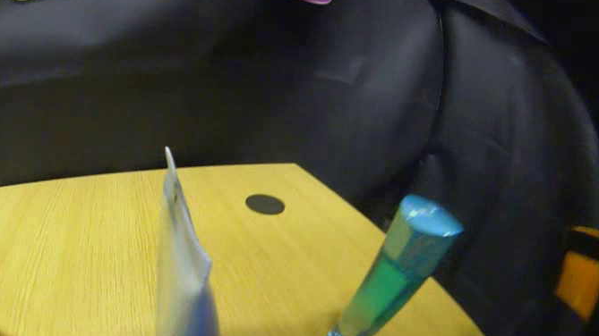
Q1. From this vantage point, how far off is the blue cap seen at 420,231 (cm)? No need to be exact.
A1. ~14 centimeters

Q2. the wooden table seen at 56,259 further from lens than the point at 341,274
Write 1 for yes and 0 for no.
A2. 0

Q3. Give the depth of the point at 289,303 relative to the camera. Use cm. No need to be exact.
A3. ~23 centimeters

Q4. how far is the blue cap seen at 420,231 from the wooden table seen at 56,259 in real life
Use cm. No need to be exact.
A4. ~31 centimeters

